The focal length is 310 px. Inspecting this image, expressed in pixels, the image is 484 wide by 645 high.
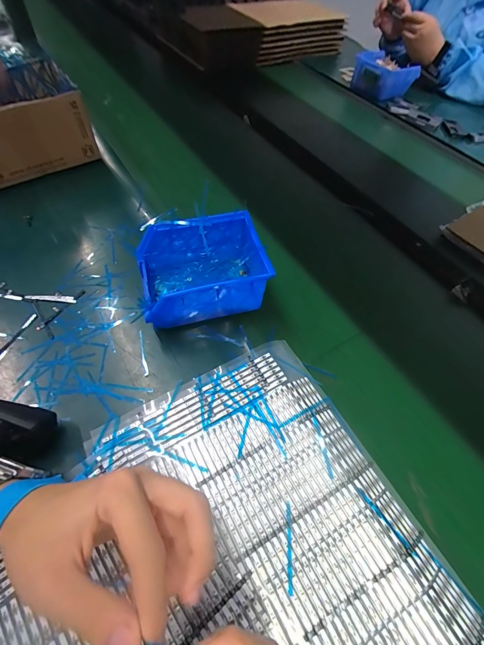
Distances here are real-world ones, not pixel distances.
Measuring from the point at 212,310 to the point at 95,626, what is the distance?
265 millimetres

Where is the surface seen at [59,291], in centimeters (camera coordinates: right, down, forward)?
(-22.8, -3.9, 38.6)

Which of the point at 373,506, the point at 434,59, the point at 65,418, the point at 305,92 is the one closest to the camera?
the point at 373,506

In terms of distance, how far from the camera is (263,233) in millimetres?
859

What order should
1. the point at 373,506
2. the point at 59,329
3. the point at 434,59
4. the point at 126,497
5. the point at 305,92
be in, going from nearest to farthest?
the point at 126,497, the point at 373,506, the point at 59,329, the point at 434,59, the point at 305,92

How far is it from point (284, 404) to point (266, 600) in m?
0.15

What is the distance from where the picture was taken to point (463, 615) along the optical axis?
0.755 feet

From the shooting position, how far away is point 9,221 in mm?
477

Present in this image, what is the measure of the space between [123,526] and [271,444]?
0.15m

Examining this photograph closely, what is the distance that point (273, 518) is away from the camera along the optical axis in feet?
0.86

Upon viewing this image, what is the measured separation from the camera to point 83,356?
34.2cm

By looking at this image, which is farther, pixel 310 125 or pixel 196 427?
pixel 310 125

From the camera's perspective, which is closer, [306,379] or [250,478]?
[250,478]

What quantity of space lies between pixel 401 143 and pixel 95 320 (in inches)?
33.62

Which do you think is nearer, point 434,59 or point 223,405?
point 223,405

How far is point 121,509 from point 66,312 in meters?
0.27

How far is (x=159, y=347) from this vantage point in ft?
1.16

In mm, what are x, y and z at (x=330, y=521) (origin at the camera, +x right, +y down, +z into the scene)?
(74, 167, 260)

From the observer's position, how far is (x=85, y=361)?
0.34 metres

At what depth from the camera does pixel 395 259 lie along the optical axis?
0.48 metres

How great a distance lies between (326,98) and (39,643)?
1230 millimetres

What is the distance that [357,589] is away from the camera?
23.6 centimetres

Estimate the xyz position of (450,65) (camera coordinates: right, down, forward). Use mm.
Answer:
(559, -689, 829)
